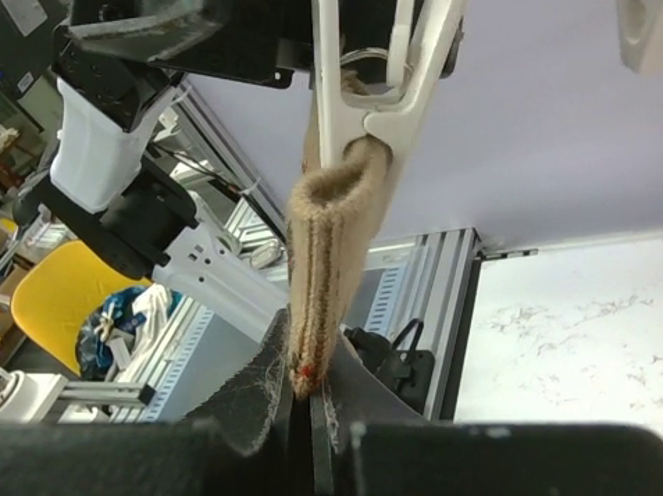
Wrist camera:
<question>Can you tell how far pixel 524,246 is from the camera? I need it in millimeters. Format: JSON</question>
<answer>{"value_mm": 761}</answer>
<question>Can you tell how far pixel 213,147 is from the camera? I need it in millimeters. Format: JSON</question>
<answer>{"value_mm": 807}</answer>
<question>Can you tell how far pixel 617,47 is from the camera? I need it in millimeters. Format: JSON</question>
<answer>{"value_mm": 544}</answer>
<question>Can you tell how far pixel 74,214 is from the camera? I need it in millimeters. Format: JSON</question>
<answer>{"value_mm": 456}</answer>
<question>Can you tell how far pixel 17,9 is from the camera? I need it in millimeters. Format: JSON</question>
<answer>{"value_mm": 660}</answer>
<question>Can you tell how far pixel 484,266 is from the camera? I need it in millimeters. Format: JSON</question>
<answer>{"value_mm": 737}</answer>
